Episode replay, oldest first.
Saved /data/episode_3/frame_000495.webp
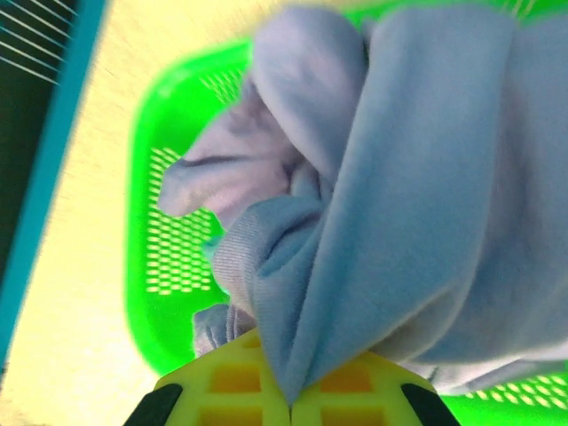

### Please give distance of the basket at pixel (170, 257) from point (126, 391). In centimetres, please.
20.5

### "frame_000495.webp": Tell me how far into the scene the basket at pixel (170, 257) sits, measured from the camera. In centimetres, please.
31.9

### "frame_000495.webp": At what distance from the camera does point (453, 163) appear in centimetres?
8.6

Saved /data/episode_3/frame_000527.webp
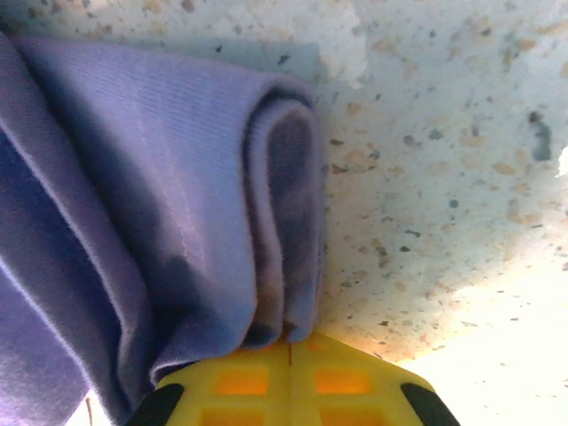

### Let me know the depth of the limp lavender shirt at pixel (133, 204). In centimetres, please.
7.0

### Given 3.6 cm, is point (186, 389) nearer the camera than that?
No.

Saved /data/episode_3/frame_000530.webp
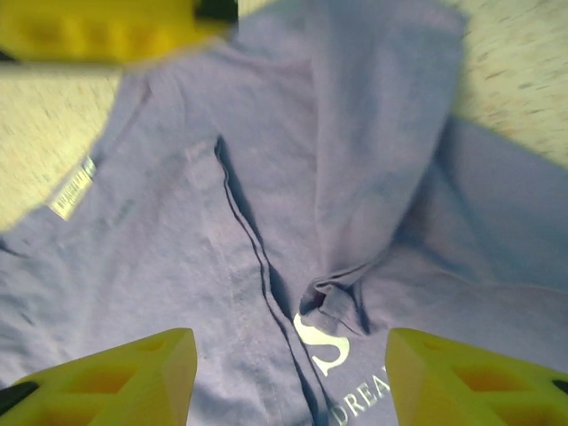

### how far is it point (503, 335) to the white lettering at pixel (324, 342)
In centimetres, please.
8.1

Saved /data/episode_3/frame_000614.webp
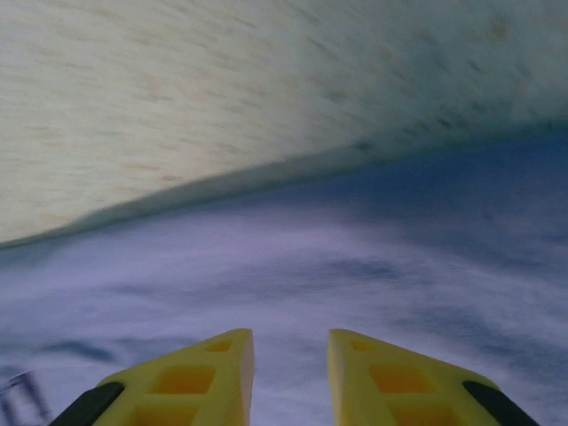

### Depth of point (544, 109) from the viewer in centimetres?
8.4

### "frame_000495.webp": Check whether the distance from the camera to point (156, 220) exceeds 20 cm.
Yes.

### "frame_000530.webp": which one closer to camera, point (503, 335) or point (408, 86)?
point (503, 335)

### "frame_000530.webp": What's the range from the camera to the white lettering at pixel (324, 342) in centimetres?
17.8

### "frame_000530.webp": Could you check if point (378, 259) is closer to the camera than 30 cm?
Yes.

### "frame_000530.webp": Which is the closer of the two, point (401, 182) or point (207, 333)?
point (401, 182)

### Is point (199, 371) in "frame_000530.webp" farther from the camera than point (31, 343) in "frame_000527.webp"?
Yes.

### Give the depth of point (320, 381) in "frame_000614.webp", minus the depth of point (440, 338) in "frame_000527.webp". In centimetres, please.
7.2

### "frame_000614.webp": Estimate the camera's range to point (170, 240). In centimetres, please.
15.3

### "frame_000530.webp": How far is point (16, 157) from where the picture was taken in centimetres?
29.9

